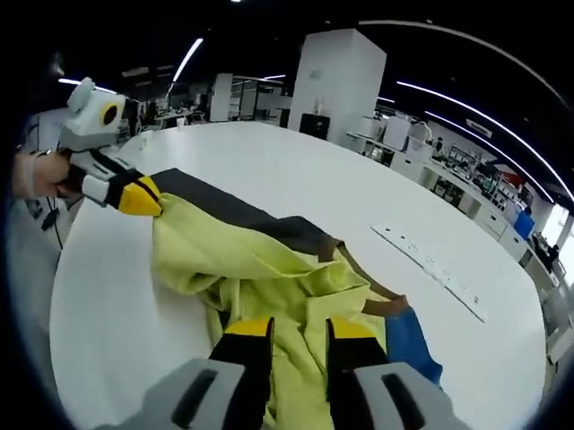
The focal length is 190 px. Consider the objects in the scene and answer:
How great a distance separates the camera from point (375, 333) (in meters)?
0.161

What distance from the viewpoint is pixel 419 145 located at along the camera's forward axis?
163.5 cm

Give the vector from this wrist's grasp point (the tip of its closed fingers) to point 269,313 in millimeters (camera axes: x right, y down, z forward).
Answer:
(-37, 24, 39)

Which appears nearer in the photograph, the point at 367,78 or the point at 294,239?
the point at 294,239

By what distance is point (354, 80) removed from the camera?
201.2cm

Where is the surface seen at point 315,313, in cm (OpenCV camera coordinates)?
(1.7, 7.9, 16.5)

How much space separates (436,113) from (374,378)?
21.558 feet

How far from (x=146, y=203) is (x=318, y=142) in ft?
3.268

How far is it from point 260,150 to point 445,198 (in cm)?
457.8

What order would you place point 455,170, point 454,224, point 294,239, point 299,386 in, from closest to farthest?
point 299,386, point 294,239, point 454,224, point 455,170

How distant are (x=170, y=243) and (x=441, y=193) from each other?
194.00 inches

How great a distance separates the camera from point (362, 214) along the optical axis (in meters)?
0.368

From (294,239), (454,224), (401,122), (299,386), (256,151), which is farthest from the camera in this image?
(401,122)

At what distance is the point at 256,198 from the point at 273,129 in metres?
1.064

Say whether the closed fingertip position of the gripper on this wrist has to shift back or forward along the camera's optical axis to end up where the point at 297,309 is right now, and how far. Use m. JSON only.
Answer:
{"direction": "forward", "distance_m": 0.045}

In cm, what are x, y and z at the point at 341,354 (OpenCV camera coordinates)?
(2.0, 5.7, 7.1)

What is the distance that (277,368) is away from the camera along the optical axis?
0.395ft

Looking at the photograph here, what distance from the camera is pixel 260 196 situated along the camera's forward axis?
354 mm

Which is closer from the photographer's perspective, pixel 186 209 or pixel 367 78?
pixel 186 209

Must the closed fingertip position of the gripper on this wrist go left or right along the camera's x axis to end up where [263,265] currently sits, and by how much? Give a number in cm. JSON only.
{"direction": "left", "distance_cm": 3.6}

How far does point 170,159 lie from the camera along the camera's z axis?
47.7 centimetres

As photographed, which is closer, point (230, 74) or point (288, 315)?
point (288, 315)

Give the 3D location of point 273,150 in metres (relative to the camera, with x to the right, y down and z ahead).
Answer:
(-0.087, -0.303, 0.671)

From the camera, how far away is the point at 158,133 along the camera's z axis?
875 mm

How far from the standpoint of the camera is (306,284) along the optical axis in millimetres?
183

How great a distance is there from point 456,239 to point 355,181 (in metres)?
0.341

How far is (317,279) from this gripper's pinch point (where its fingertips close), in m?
0.053
